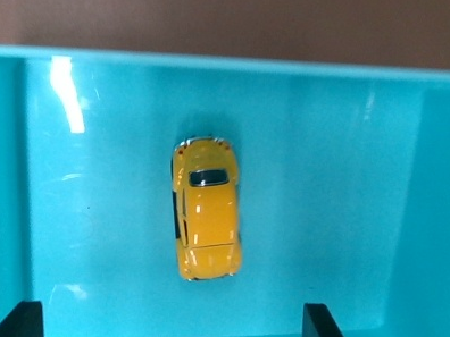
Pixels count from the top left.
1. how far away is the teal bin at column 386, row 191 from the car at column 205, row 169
Somewhere around 163 millimeters.
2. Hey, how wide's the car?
Around 42 millimeters, I'd say.
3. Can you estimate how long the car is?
Probably 98 millimeters.
